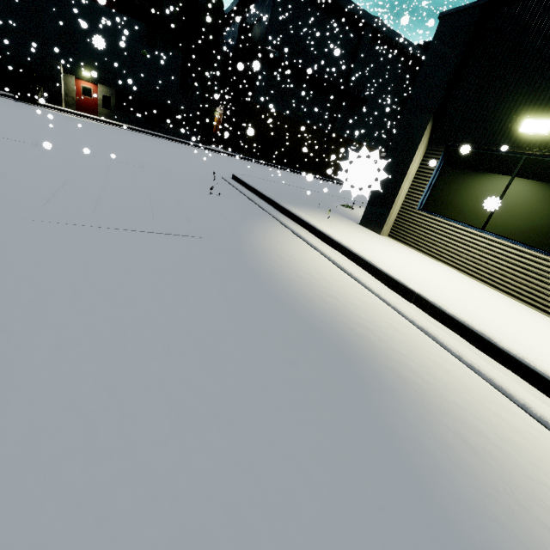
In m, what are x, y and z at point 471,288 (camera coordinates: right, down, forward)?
(3.49, 0.24, 4.88)

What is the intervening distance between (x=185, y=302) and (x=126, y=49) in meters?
28.6

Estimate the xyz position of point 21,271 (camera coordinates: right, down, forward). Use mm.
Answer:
(-2242, -34, 2428)

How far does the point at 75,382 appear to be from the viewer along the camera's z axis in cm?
161

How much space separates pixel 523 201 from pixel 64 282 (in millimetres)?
7009

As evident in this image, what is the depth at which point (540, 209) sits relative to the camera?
4773 mm

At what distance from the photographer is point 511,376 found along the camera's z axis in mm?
2842

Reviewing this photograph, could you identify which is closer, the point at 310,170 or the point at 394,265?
the point at 394,265

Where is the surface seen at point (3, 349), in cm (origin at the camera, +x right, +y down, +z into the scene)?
(-166, 46, 168)

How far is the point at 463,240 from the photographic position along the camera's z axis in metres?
5.73

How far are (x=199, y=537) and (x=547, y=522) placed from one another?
1.98 m

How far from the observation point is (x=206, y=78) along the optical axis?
24562 mm

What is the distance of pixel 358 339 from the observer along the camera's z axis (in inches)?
113

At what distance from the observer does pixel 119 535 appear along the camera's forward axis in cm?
109

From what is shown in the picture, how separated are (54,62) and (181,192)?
2384cm

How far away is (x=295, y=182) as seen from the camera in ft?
62.3

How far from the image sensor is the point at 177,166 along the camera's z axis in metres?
11.0

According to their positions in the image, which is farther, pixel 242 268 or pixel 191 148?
pixel 191 148

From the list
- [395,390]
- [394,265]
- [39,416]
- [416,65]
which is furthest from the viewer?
[416,65]

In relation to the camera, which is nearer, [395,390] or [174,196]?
[395,390]

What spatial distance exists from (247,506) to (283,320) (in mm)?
1644

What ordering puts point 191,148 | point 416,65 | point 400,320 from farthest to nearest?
point 416,65 → point 191,148 → point 400,320

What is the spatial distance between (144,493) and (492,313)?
4.61 meters
